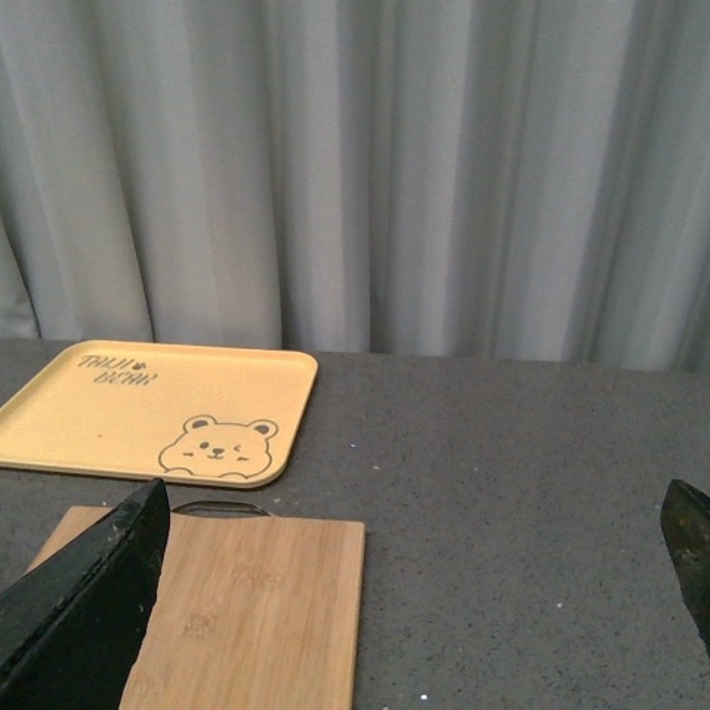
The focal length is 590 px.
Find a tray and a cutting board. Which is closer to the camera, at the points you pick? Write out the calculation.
Tray: at (114, 407), depth: about 62.1 cm
Cutting board: at (253, 621), depth: about 37.8 cm
Compare the depths: 37.8 < 62.1
Closer: cutting board
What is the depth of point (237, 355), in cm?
70.9
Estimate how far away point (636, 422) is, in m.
0.598
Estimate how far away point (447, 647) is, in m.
0.383
